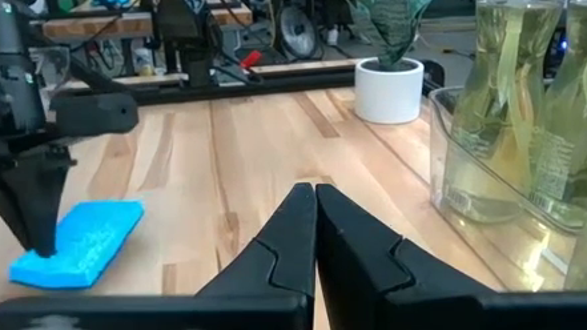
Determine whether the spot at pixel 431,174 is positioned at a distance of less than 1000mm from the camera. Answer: Yes.
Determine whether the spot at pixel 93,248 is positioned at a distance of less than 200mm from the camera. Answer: No.
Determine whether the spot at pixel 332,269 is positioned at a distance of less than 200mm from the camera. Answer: Yes.
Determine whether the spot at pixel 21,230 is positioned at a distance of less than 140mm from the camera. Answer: No.
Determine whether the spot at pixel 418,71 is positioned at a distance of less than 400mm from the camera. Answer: No.
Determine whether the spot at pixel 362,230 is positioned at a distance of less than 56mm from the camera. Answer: No.
